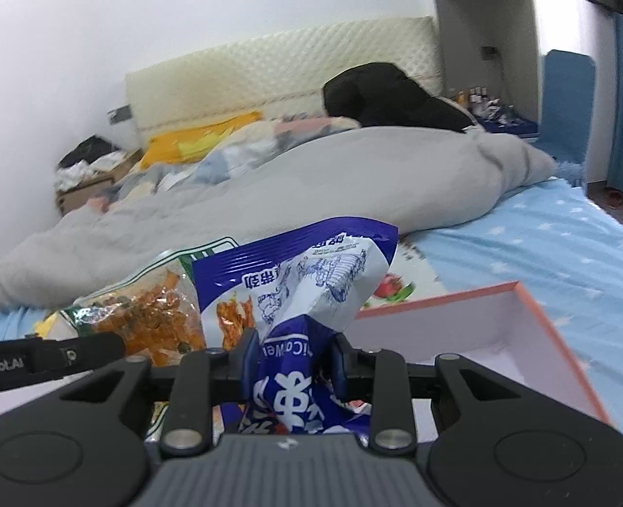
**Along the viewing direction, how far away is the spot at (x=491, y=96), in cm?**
It's 185.6 cm away.

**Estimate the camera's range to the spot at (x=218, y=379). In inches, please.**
Its depth is about 3.4 in.

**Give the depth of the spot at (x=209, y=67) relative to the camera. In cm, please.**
The spot at (x=209, y=67) sits about 172.4 cm away.

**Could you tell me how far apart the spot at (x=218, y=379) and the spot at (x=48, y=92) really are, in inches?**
They're about 92.9 in apart.

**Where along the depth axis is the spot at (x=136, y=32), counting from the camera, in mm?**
Approximately 1640 mm.

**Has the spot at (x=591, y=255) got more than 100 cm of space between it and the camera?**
No

